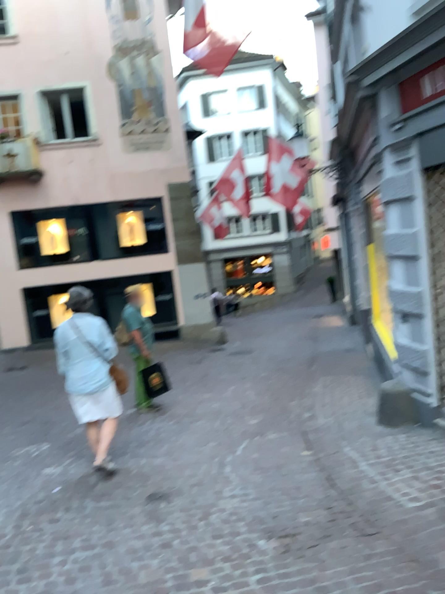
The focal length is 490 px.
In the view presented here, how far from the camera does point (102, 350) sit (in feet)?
14.2

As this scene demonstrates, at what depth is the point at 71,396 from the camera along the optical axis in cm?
429

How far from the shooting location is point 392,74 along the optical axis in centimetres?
409

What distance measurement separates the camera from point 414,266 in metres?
4.57

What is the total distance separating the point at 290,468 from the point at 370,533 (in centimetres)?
107

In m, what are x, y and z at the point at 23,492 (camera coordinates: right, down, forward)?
(-1.70, 1.72, 4.23)

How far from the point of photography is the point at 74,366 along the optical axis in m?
4.20

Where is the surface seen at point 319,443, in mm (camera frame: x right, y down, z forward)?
(843, 1305, 4230)

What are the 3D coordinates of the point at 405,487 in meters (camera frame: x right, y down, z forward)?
(1.27, 1.35, 3.41)

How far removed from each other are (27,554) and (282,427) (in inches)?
94.4

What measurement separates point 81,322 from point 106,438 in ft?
3.38

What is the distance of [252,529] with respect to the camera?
3027 mm

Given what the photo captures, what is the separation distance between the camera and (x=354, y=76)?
14.8 ft

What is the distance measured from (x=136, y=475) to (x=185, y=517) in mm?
992

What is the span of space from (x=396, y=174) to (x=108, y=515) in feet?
12.2

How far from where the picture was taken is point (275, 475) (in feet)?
12.3

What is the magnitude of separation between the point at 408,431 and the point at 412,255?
1585mm

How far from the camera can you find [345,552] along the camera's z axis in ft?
8.59
